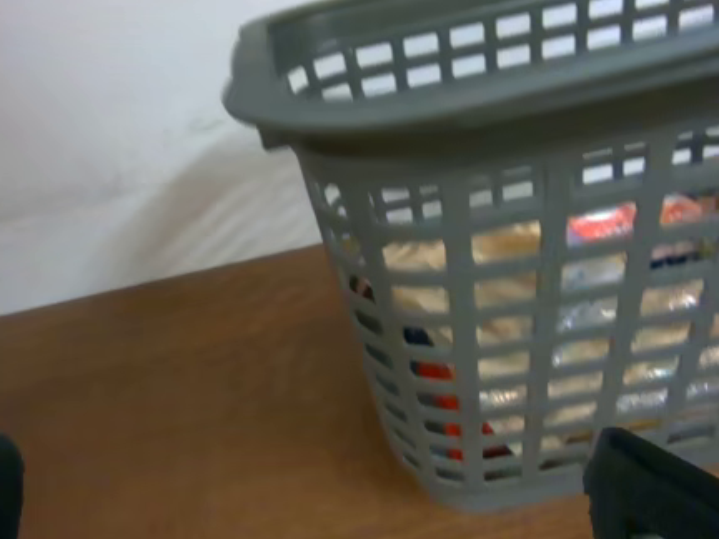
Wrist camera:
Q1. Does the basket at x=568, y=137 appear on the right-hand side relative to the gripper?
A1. yes

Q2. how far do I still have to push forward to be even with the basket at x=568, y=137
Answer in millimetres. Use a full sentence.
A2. Along the gripper's pointing direction, the basket at x=568, y=137 lies ahead of the fingertips by 92 mm.

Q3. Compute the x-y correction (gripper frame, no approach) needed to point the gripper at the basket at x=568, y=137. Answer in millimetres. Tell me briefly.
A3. You'd move 73 mm to the right and 37 mm up.

